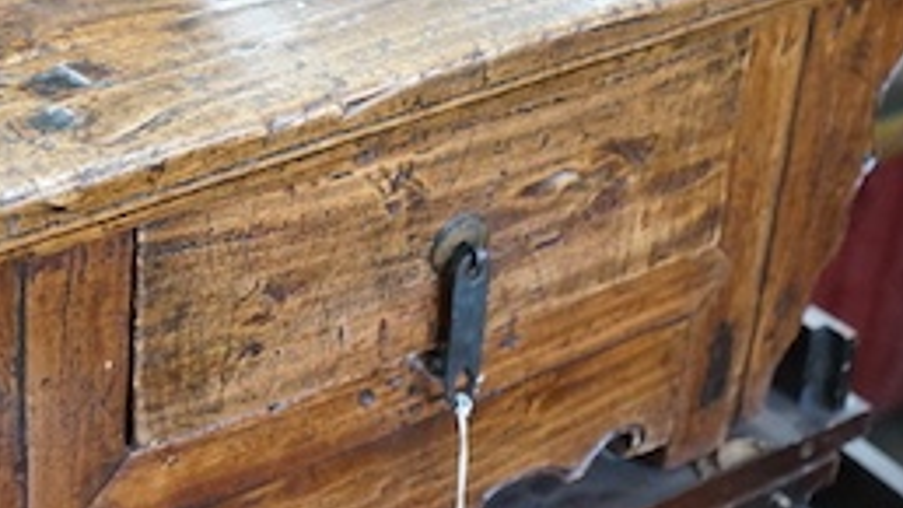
The estimated depth of the table drawer front from the camera is 1.46 m.
